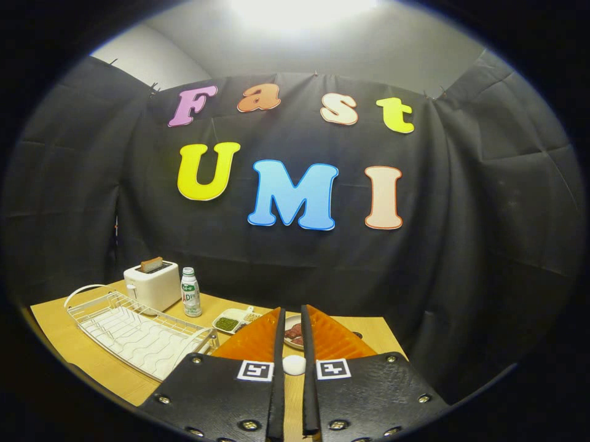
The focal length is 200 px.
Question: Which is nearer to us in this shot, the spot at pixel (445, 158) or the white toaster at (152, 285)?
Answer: the white toaster at (152, 285)

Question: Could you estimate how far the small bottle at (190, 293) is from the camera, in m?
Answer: 0.533 m

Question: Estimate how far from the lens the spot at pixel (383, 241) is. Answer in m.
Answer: 0.765 m

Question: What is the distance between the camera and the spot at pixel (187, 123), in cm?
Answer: 80.3 cm

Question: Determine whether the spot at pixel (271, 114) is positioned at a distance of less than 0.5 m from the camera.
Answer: no

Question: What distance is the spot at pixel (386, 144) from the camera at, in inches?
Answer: 30.0 in

